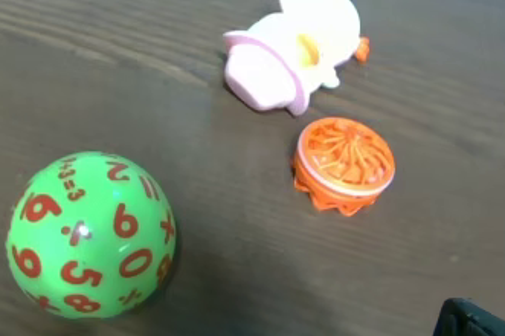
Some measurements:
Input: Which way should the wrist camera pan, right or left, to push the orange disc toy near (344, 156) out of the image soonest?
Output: left
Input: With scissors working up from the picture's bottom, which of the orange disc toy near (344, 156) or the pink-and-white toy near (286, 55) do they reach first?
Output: the orange disc toy
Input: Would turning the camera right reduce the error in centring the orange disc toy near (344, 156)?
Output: yes
